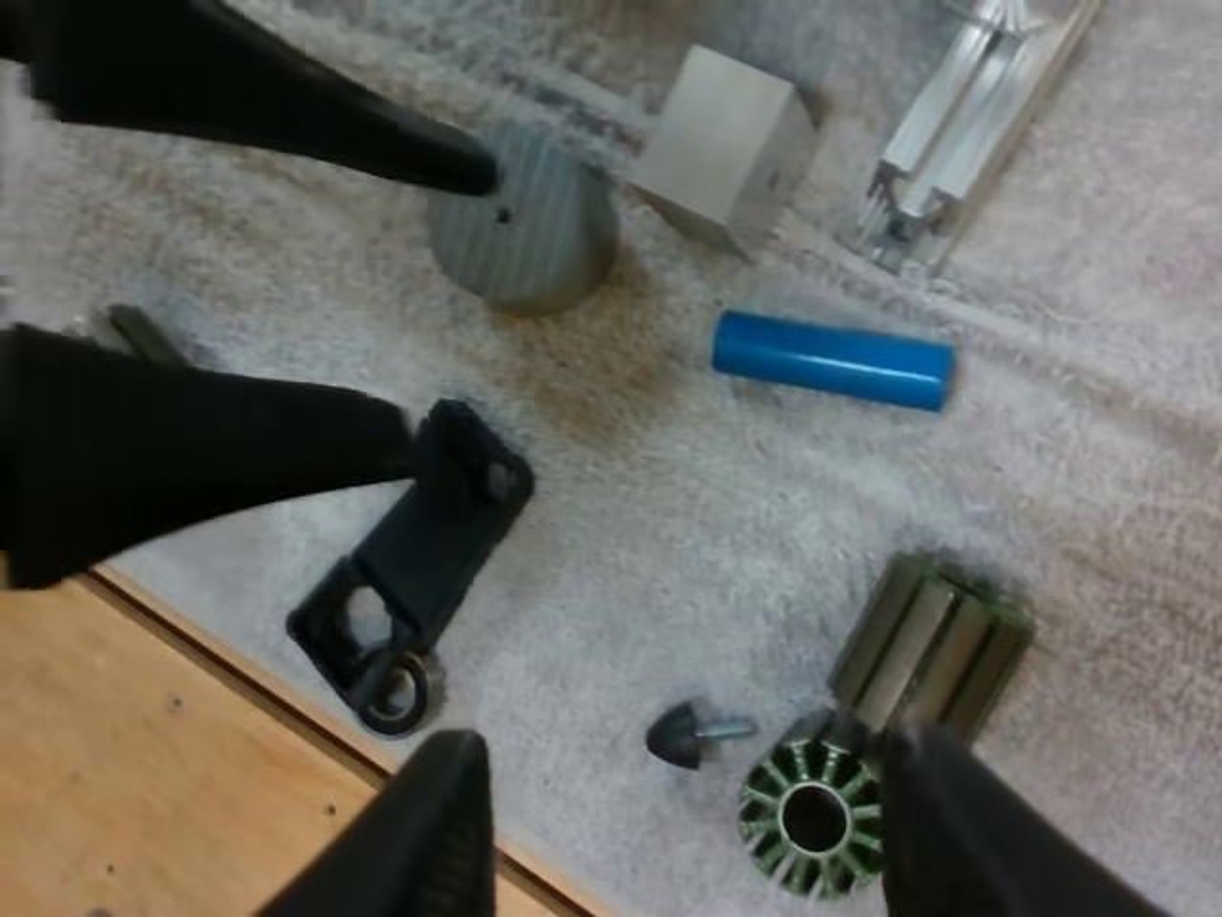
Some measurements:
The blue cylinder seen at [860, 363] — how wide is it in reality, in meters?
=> 0.017
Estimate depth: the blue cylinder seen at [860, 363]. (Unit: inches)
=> 12.4
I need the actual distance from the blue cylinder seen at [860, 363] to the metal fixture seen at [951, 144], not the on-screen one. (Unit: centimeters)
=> 6.0
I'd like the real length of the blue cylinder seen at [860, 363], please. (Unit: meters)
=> 0.065
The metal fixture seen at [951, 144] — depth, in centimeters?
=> 29.8
